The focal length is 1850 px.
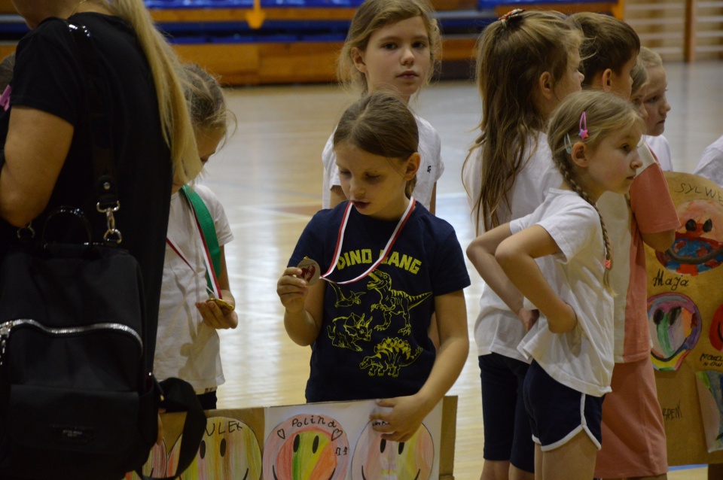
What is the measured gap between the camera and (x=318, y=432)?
12.6ft

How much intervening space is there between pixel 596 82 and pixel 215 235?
4.04 ft

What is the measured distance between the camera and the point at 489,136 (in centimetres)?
466

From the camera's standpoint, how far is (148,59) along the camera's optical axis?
3088 millimetres

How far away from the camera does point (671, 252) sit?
5.04m

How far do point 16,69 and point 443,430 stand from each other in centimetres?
154

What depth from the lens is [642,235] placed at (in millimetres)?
4621

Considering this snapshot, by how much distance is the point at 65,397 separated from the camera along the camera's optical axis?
2730 mm

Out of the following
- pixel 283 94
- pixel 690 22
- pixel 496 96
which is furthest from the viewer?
pixel 690 22

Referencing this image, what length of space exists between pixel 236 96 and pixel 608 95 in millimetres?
27902

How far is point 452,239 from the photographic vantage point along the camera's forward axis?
415 cm

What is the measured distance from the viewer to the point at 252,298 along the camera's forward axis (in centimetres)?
989

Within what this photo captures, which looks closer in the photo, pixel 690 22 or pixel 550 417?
pixel 550 417

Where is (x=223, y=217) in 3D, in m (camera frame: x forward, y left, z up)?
(4.87, 0.36, 0.06)

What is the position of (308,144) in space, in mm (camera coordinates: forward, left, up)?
(20937, 600, 1077)

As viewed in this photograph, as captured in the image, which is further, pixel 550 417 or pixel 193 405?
pixel 550 417

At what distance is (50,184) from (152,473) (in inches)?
42.2

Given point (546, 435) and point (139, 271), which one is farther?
point (546, 435)

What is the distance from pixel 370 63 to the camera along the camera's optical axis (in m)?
5.55

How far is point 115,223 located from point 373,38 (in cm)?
269

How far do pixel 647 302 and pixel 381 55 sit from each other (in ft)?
3.69

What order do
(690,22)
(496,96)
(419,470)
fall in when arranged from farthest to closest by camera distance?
(690,22)
(496,96)
(419,470)

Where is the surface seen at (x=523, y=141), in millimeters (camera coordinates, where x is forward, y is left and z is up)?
(4520, -394, 242)
